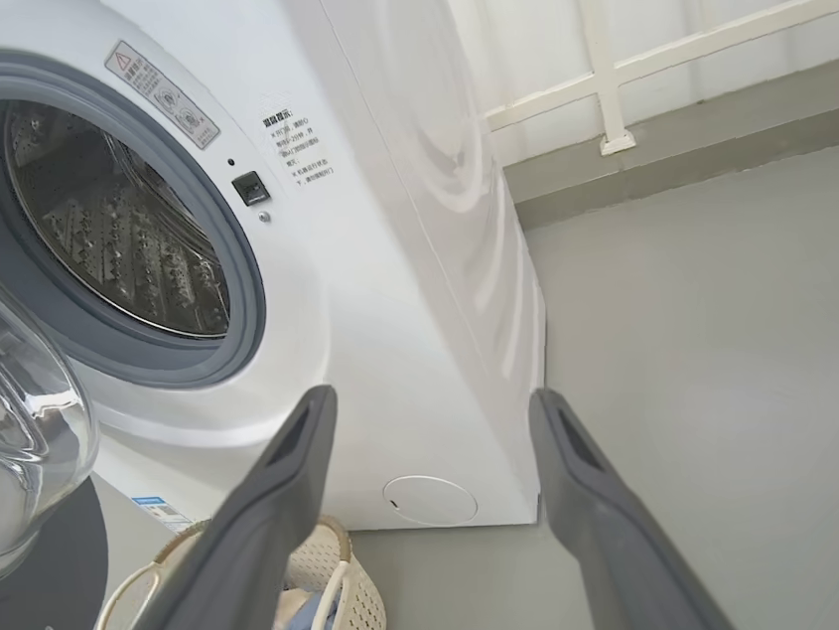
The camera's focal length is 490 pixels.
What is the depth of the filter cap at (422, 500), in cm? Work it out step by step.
Actual span ≈ 10.3 cm
Opposite edges: (384, 495), (476, 507)
Apparent span = √((476 - 384)² + (507 - 495)²) = 93 px
Depth = focal length × actual span / apparent span = 490 × 10.3 / 93 = 54.3 cm
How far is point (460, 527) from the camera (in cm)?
56.1
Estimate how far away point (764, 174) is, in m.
0.889
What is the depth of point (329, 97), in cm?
28.6
